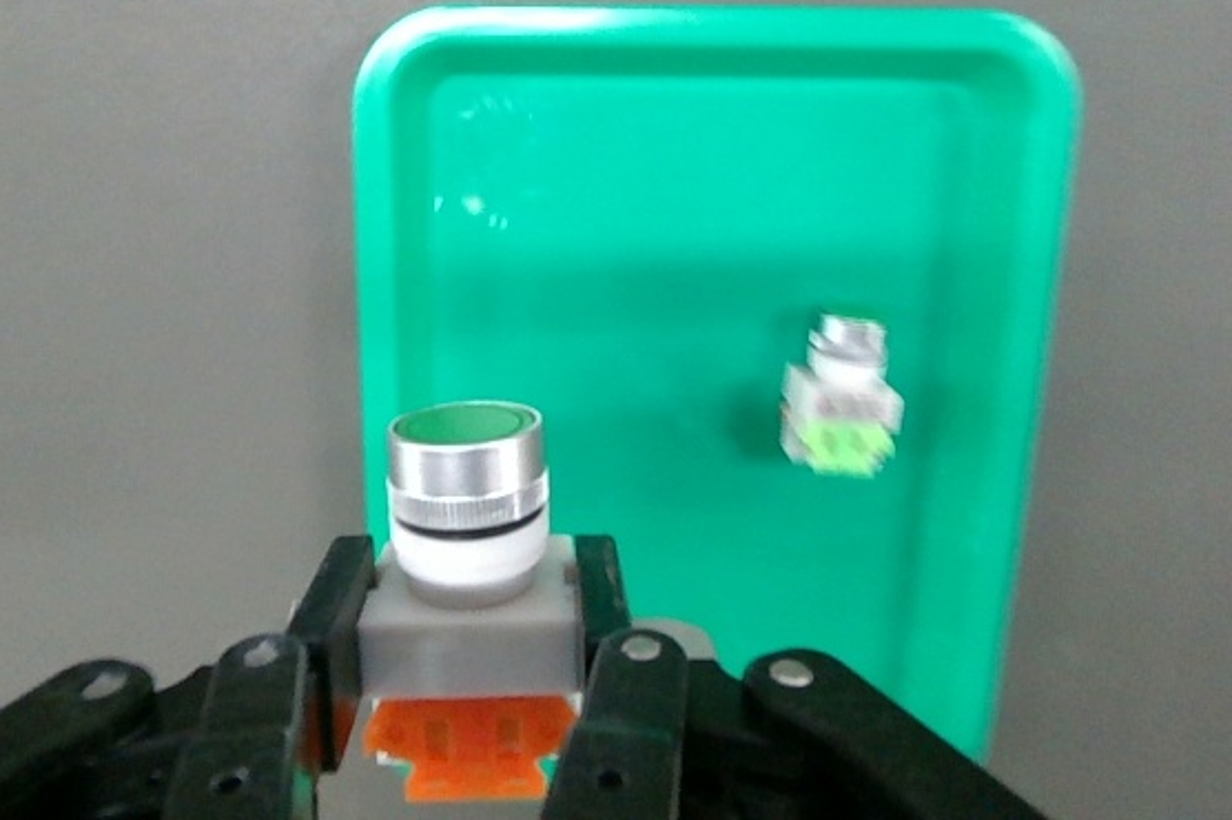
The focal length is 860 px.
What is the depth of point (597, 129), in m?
0.343
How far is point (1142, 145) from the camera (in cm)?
34.0
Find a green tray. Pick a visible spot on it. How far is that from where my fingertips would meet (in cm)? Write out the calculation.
Where the fingertips would meet: at (475, 622), depth ≈ 16.4 cm
Green tray: at (619, 205), depth ≈ 35.0 cm
Ahead = object depth - fingertip depth = 35.0 - 16.4 = 18.6 cm
Right of the fingertips ≈ 4.7 cm
Down from the fingertips ≈ -10.0 cm
Total distance = √(ahead² + right² + down²) = √(18.6² + 4.7² + (-10.0)²) = 21.6 cm
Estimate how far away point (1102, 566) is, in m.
0.381
